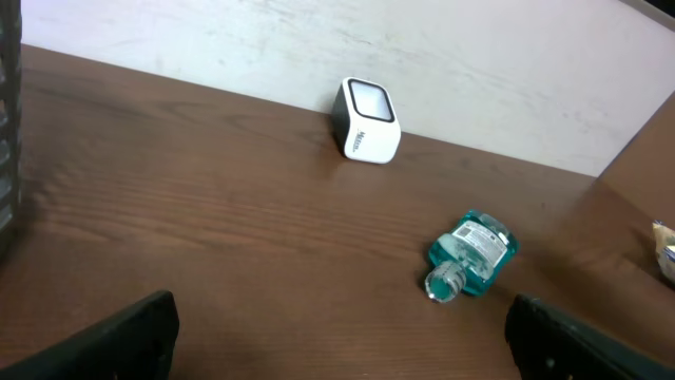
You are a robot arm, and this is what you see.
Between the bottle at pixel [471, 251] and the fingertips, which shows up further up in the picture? The bottle at pixel [471, 251].
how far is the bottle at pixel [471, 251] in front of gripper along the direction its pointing Approx. 22.8 cm.
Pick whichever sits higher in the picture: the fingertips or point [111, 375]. The fingertips.
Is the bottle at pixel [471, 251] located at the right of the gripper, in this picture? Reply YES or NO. YES.
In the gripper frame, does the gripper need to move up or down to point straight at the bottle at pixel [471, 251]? Down.
